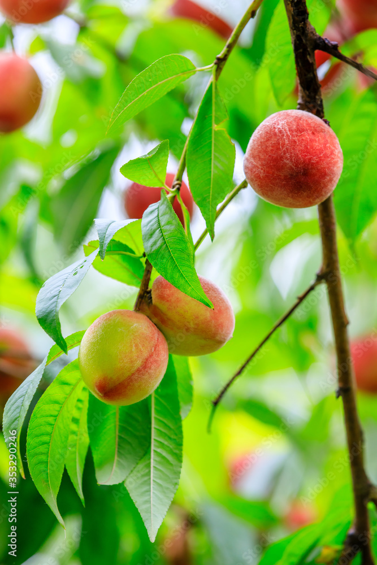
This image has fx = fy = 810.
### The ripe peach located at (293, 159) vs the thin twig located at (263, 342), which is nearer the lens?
ripe peach

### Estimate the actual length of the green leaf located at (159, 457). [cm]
11.9

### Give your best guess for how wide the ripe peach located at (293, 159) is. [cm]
5.9

